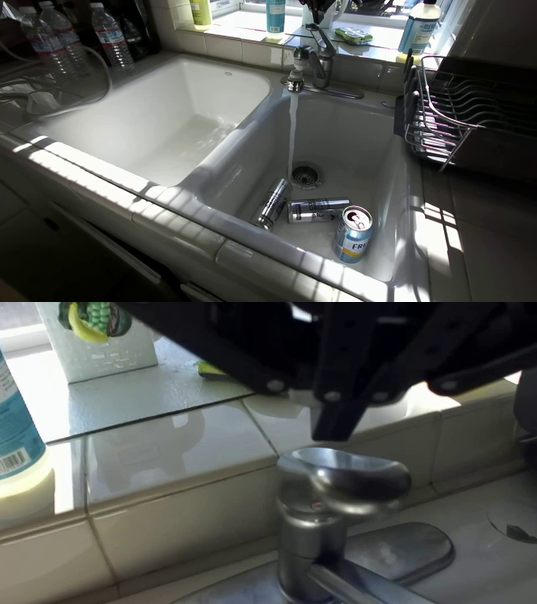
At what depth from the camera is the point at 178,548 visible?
1.016 ft

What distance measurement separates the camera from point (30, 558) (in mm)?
271

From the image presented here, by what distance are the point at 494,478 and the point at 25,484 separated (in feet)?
1.286

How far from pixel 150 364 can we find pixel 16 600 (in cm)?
27.0

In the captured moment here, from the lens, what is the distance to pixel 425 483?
0.371 metres

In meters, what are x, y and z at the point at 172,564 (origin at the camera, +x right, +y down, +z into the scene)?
(-0.075, 0.087, 0.316)

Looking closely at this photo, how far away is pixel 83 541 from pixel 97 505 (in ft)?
0.097

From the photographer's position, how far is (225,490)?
0.298 meters

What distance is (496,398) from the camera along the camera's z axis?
1.138 feet

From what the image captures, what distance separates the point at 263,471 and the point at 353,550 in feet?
0.301

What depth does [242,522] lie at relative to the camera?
0.317 metres

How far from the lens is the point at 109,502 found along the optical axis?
274 millimetres

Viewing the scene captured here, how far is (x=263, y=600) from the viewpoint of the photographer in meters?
0.280

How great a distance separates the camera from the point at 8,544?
26.0 cm

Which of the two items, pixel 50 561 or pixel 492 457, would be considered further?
pixel 492 457

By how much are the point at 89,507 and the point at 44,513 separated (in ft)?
0.094

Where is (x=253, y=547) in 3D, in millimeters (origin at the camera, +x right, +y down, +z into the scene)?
(-12, 76, 327)

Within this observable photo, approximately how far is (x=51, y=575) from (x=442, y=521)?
12.01 inches

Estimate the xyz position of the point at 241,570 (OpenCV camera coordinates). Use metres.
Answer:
(-0.021, 0.091, 0.315)
